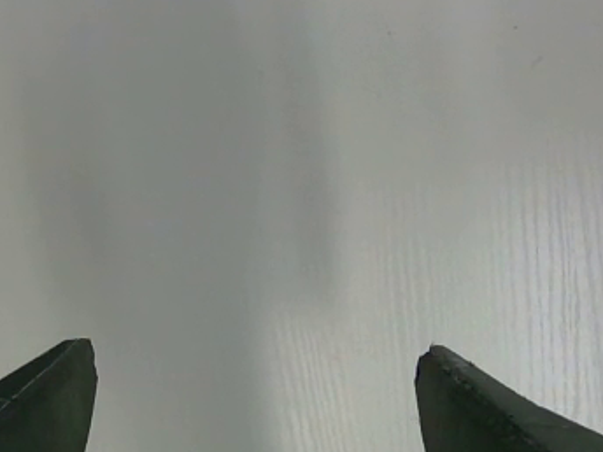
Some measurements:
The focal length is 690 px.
camera range to the surface at column 265, row 239 = 32.5cm
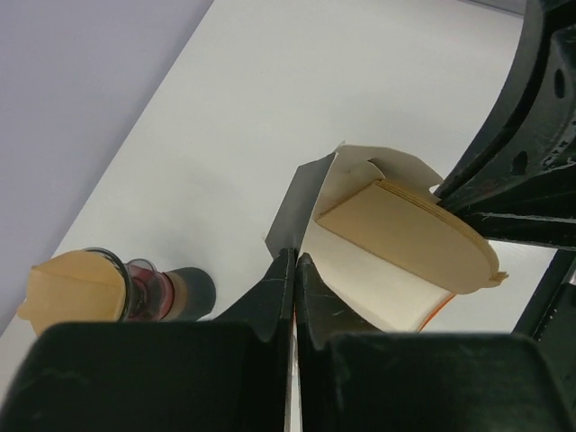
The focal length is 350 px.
camera range to the surface at column 400, row 219 = 15.4cm
